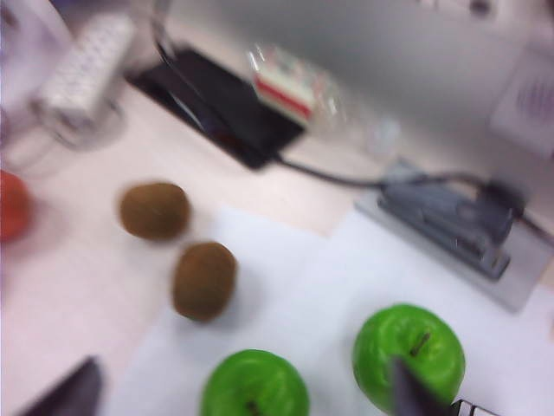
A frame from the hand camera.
**Question:** Which is the more faraway one, the green apple @ [254, 383] or the white paper sheet @ [179, 353]?
**Answer:** the white paper sheet

